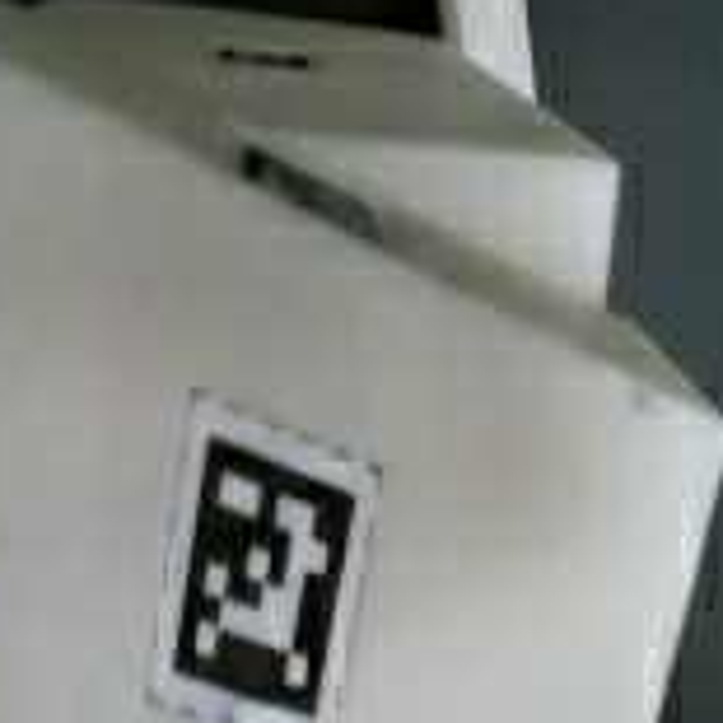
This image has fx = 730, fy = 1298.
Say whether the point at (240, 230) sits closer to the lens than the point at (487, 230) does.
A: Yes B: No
A
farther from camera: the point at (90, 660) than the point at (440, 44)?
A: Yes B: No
B
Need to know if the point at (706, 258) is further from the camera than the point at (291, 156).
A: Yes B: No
A
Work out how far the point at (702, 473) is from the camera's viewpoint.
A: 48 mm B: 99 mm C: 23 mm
B
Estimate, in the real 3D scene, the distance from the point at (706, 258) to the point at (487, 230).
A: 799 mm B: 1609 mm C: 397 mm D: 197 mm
D
